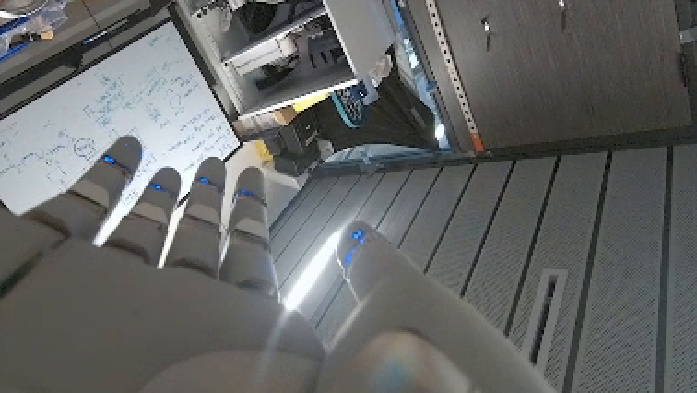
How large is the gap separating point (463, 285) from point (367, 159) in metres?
1.203

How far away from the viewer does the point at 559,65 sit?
1.846 metres

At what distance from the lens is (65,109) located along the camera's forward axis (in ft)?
5.106

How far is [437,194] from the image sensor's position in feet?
7.581

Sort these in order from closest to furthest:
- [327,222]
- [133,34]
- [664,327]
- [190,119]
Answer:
[664,327], [133,34], [190,119], [327,222]

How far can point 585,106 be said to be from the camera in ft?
6.271

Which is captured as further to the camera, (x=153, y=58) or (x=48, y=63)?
(x=153, y=58)

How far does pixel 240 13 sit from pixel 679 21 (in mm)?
1871

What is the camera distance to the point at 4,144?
1386 millimetres

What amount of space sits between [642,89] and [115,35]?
2.213 m

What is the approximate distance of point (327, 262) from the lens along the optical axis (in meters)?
2.092

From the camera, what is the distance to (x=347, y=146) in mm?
2535

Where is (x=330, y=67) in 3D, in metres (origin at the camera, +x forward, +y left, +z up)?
(2.085, 0.104, 0.618)

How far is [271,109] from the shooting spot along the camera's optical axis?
2212mm

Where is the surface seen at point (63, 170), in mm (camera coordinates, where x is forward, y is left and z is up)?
(1558, 1228, 100)

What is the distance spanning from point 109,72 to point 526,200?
6.461 ft

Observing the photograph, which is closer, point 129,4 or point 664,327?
point 664,327

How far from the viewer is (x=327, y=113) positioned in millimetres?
2412

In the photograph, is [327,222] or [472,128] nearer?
[472,128]

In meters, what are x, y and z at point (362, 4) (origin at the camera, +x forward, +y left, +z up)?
(1.842, -0.049, 0.804)

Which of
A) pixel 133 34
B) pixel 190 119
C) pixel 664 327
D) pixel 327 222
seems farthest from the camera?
pixel 327 222

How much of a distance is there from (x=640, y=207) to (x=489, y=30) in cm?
83.9

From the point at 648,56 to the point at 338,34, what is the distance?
112.4 centimetres
